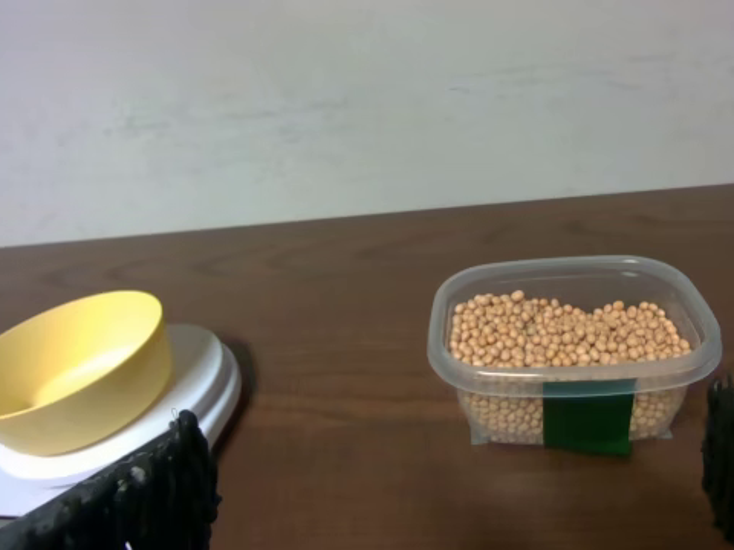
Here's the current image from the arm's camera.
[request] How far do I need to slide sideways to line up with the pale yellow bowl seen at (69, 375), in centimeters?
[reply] Left 25.7 centimeters.
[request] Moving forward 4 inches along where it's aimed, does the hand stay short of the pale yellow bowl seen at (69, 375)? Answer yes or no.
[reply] Yes.
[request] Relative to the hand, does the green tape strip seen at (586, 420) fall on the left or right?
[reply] Right.
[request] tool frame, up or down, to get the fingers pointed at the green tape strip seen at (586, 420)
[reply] Down.
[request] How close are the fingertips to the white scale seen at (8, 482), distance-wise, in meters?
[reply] 0.338 meters.
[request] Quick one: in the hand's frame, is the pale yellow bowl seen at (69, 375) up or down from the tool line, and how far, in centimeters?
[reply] Down 13.4 centimeters.
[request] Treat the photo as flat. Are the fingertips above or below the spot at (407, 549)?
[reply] Above.
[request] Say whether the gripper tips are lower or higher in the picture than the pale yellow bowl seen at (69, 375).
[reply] Lower.
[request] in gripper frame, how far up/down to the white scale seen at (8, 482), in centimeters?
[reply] Down 16.5 centimeters.
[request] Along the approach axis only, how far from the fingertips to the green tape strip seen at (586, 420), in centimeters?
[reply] 14.2 centimeters.
